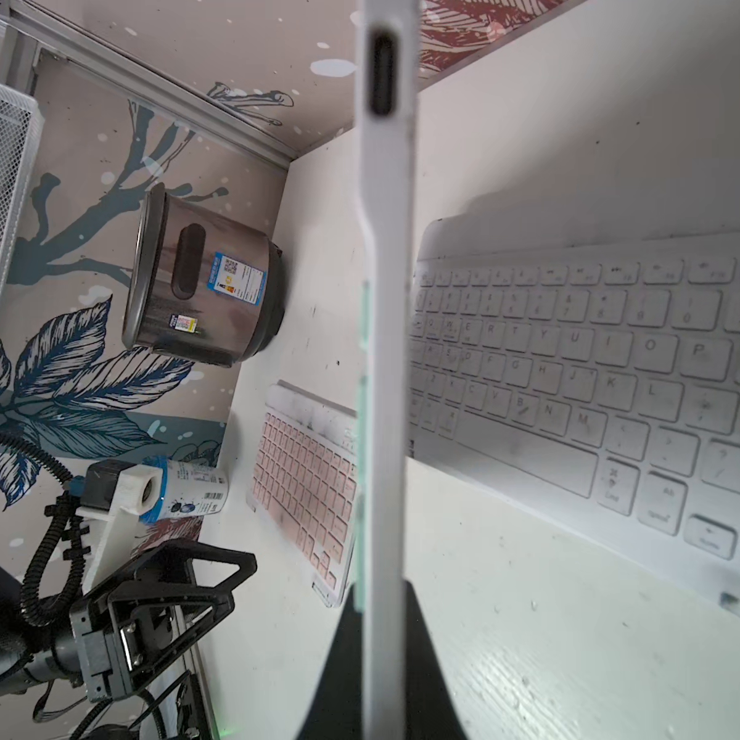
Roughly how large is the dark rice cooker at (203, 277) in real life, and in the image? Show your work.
Actual size ≈ 17.4 cm
Edge pixels: (135, 265), (283, 291)
Size in the image = √((283 − 135)² + (291 − 265)²) = 150 px
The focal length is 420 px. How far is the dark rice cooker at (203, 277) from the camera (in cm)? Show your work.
Distance = focal length × actual size / size in the image = 420 × 17.4 / 150 = 48.7 cm
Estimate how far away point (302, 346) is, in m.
0.51
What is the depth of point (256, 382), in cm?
61.3
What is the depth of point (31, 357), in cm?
60.8
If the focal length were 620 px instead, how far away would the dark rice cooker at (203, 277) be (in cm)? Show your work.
Distance = focal length × actual size / size in the image = 620 × 17.4 / 150 = 71.9 cm
